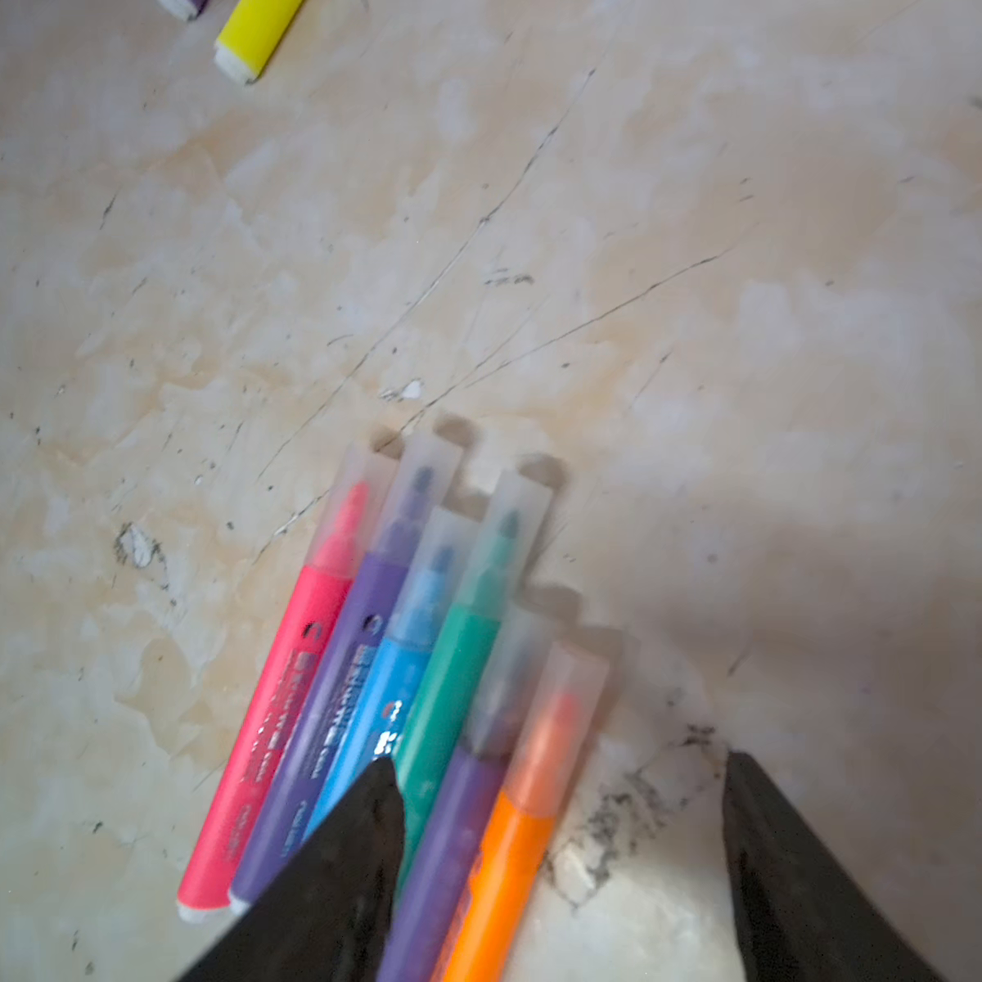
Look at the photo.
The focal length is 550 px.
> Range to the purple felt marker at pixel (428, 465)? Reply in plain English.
Around 6.3 inches.
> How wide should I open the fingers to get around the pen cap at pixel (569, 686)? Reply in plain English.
Maybe 0.6 inches.
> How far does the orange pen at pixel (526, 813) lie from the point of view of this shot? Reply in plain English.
Estimated at 5.2 inches.
